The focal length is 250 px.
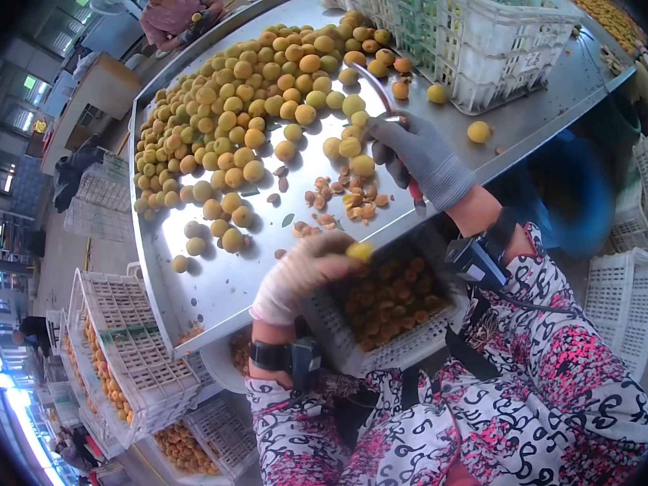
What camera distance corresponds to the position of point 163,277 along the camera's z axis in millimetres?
531

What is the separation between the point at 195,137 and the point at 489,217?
62.4 cm

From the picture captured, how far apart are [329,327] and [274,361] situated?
31.8 cm

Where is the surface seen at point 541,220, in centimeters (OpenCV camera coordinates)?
(45.3, -4.8, 36.9)

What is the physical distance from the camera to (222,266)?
1.618 ft

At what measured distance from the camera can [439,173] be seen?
203 mm

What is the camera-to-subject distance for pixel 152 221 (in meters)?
0.560

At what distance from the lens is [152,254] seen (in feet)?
1.763

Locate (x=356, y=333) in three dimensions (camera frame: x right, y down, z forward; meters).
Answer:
(0.100, 0.281, 0.735)

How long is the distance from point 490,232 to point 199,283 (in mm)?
542

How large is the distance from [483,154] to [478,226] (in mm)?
265

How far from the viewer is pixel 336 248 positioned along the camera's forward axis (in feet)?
1.004

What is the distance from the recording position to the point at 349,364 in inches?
21.75

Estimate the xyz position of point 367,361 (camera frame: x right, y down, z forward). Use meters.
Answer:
(0.118, 0.328, 0.625)

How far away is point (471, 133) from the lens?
1.189 feet

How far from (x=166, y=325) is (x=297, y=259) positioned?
0.412 metres

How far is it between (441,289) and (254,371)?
58.4 centimetres

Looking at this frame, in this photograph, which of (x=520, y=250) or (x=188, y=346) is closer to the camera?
(x=520, y=250)

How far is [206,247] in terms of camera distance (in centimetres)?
50.5
